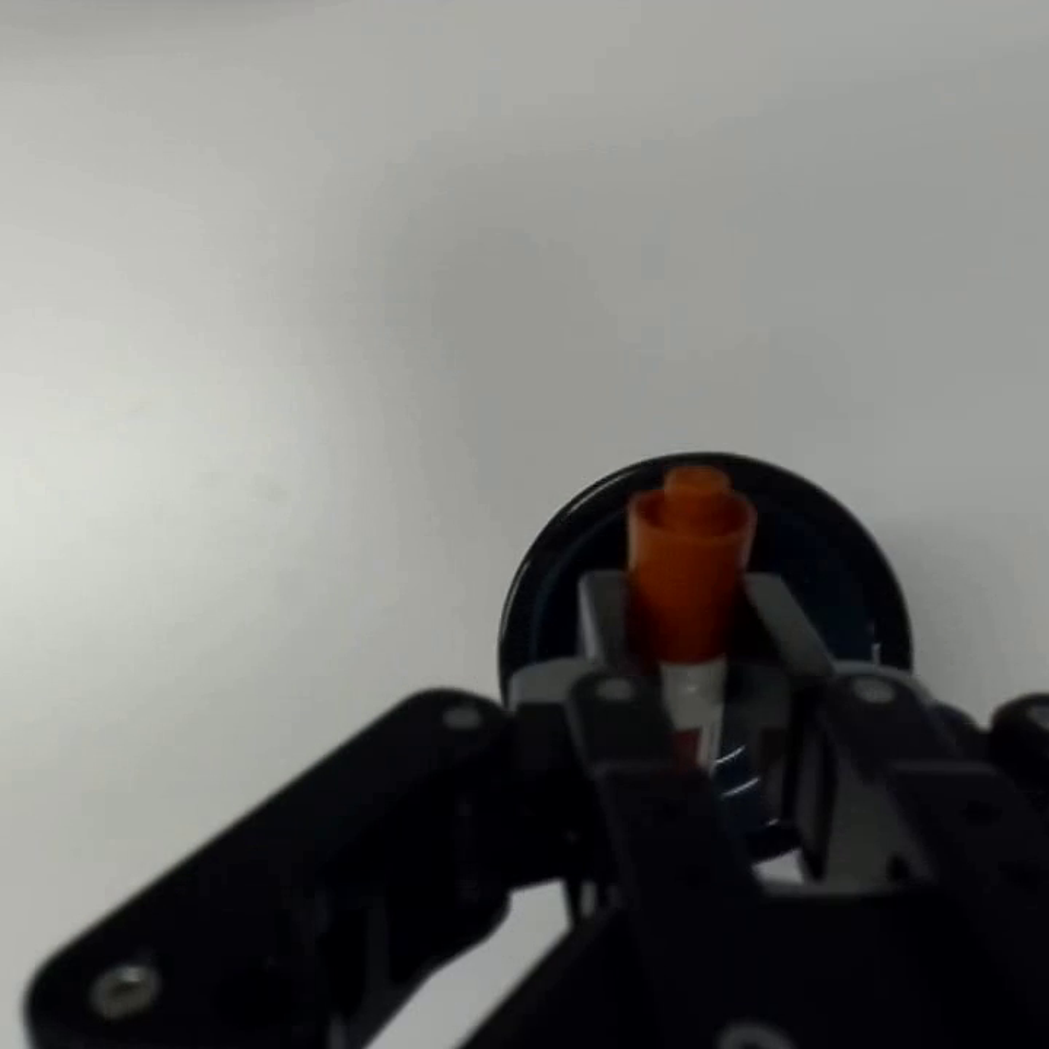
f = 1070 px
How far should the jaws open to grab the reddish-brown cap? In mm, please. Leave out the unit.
17
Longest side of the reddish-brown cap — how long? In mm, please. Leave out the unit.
30
